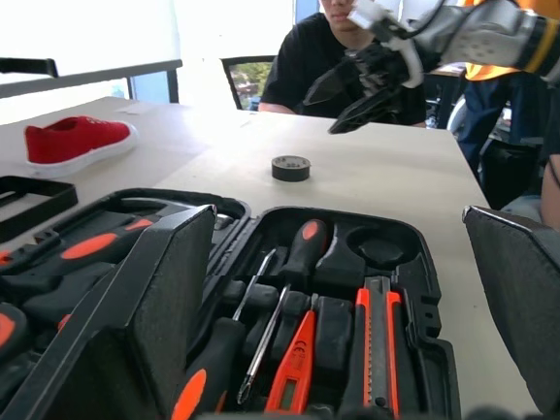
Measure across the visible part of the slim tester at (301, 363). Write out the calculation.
True size ≈ 1.6 cm
Endpoints: (282, 358), (312, 367)
Size in the image = √((312 − 282)² + (367 − 358)²) = 31 px
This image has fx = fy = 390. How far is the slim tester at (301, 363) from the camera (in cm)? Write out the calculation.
Depth = focal length × true size / size in the image = 390 × 1.6 / 31 = 20.1 cm
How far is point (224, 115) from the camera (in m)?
0.801
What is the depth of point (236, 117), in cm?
78.8
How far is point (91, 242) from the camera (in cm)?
27.6
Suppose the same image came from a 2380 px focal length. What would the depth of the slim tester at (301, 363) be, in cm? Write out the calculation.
Depth = focal length × true size / size in the image = 2380 × 1.6 / 31 = 122.8 cm
